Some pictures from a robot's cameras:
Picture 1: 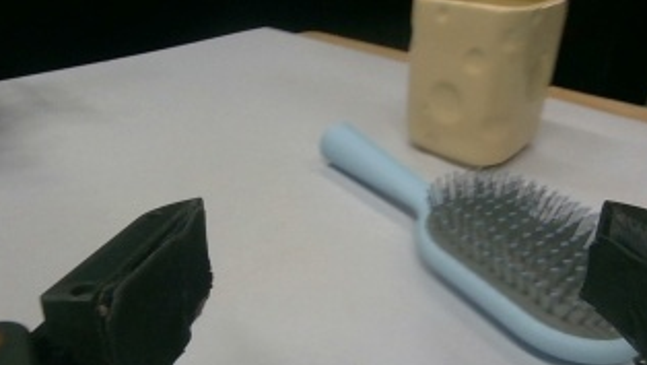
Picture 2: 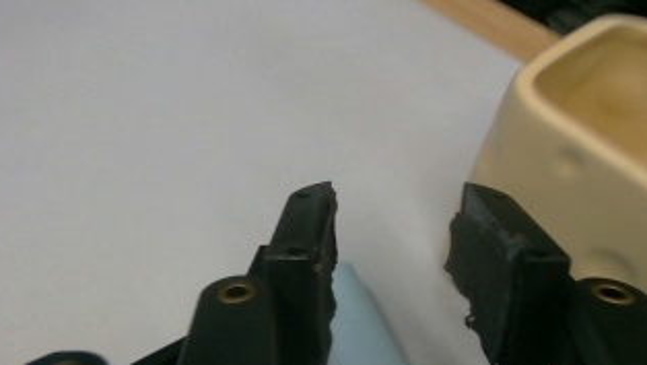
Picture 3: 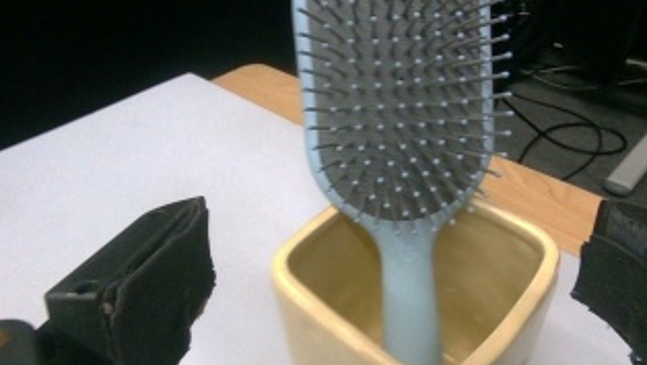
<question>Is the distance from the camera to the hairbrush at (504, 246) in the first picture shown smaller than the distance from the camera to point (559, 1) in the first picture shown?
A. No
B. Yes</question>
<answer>B</answer>
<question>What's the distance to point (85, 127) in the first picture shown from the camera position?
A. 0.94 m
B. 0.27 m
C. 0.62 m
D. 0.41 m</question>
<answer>D</answer>
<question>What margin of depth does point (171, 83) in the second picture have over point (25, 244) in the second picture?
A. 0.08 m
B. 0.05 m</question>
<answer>A</answer>
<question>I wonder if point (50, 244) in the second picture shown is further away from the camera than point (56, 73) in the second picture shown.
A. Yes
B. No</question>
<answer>B</answer>
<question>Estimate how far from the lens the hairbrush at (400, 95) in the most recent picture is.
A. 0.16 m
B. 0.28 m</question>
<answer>A</answer>
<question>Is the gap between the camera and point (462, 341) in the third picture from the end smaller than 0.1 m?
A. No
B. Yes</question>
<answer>A</answer>
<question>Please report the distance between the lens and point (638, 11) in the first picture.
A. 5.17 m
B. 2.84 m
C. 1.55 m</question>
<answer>C</answer>
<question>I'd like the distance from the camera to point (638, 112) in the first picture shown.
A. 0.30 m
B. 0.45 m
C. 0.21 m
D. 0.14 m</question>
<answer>B</answer>
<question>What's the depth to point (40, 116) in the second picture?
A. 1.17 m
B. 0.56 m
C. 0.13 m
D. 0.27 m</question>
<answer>D</answer>
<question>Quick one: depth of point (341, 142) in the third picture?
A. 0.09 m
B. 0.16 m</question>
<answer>B</answer>
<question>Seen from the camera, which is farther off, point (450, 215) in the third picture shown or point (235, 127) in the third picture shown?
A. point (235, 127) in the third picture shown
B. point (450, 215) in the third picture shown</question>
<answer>A</answer>
